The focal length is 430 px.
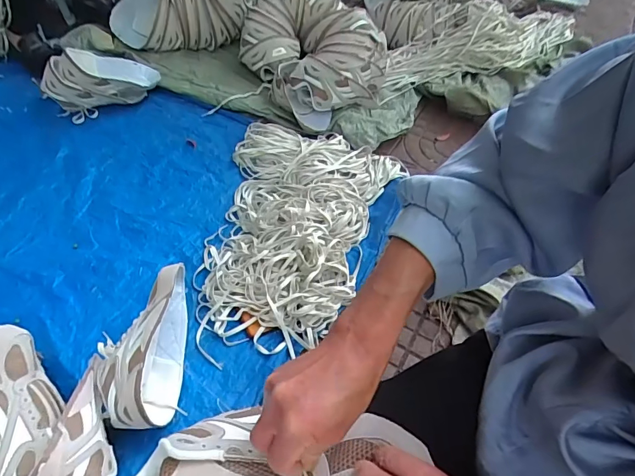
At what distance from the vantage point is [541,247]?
38.9cm

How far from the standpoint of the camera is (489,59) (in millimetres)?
1418

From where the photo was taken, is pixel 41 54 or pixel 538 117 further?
pixel 41 54

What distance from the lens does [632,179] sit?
273 mm

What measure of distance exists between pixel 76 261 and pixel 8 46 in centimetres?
85.9

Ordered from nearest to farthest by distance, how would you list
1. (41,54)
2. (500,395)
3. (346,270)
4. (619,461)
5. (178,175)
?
1. (619,461)
2. (500,395)
3. (346,270)
4. (178,175)
5. (41,54)

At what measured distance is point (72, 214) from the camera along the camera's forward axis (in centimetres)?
93.4

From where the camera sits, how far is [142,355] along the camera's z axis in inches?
22.95

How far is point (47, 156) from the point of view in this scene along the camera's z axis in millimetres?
1041

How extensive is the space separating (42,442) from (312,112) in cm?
97.3

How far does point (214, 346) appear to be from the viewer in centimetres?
76.6

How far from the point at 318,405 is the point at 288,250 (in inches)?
22.04

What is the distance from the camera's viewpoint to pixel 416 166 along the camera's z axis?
1150 millimetres

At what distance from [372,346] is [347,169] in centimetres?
76.3

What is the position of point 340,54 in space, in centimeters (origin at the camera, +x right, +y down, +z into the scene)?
(5.7, -48.4, 112.9)

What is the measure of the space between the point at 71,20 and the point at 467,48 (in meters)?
1.38

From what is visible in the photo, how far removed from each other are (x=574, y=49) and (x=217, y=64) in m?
1.24

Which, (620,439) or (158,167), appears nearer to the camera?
(620,439)

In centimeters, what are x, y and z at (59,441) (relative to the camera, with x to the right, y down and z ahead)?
(-32.4, 25.5, 51.2)

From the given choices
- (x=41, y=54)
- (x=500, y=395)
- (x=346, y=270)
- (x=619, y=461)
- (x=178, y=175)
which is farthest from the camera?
(x=41, y=54)

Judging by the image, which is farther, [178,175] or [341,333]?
[178,175]

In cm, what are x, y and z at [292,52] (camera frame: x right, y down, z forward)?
(-7.9, -56.3, 128.7)

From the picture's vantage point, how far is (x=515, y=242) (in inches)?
14.89
